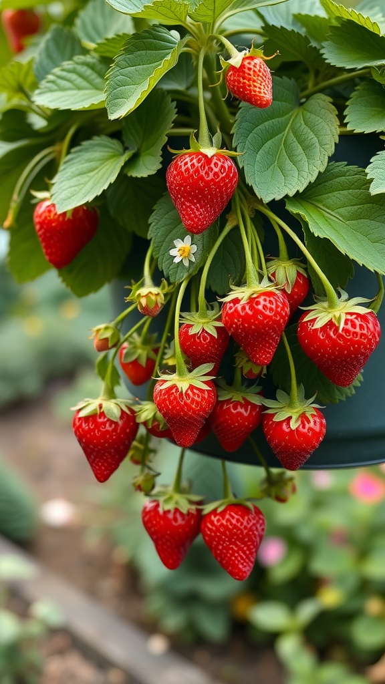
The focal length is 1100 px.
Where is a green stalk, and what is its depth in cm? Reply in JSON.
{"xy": [307, 255], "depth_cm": 47.4}
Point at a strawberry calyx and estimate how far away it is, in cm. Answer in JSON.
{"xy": [335, 310], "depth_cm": 48.1}
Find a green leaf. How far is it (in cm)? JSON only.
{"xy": [285, 140], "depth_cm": 50.4}
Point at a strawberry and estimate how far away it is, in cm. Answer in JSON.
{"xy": [339, 338], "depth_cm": 47.1}
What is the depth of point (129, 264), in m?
0.602
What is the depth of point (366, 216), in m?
0.488
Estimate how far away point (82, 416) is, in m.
0.530
